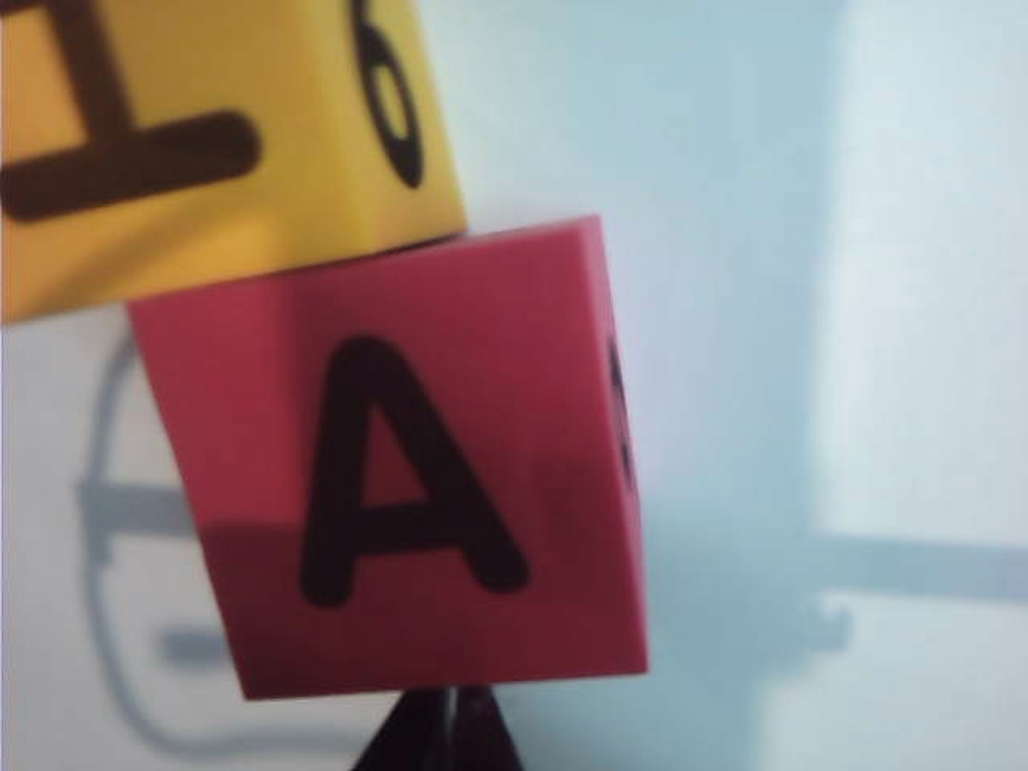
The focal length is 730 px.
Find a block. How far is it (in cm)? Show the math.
Location: (397, 426)
Opposite edges: (364, 260), (434, 685)
Size in the image = sqrt((434 - 364)**2 + (685 - 260)**2) = 431 px
Physical size ~ 5.0 cm
Depth = focal length * physical size / size in the image = 730 * 5.0 / 431 = 8.5 cm
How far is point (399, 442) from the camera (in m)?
0.081
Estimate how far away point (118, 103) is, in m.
0.075
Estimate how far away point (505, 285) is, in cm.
7.6
